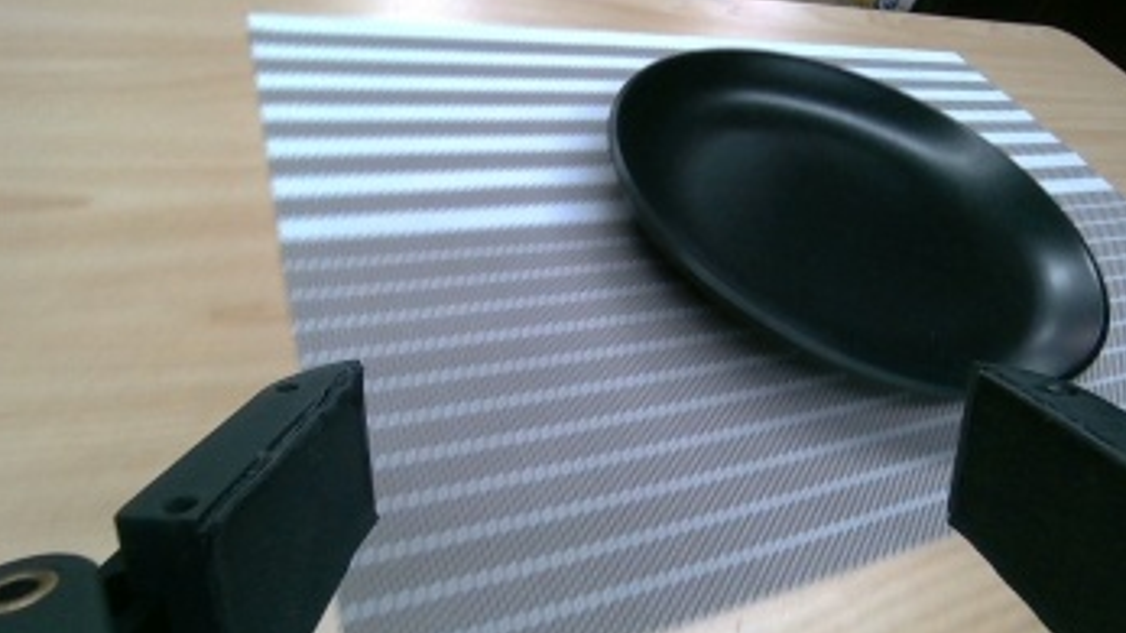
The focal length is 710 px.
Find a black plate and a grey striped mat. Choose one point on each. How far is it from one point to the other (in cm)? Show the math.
Black plate: pixel (861, 212), depth ~ 31.8 cm
Grey striped mat: pixel (465, 322), depth ~ 23.0 cm
Gap in the image plane ~ 17.1 cm
Depth gap = 31.8 - 23.0 = 8.8 cm
Distance = sqrt(gap in the image plane**2 + depth gap**2) = sqrt(17.1**2 + 8.8**2) = 19.2 cm
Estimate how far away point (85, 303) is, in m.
0.200
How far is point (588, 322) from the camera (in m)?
0.243
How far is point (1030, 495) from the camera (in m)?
0.082
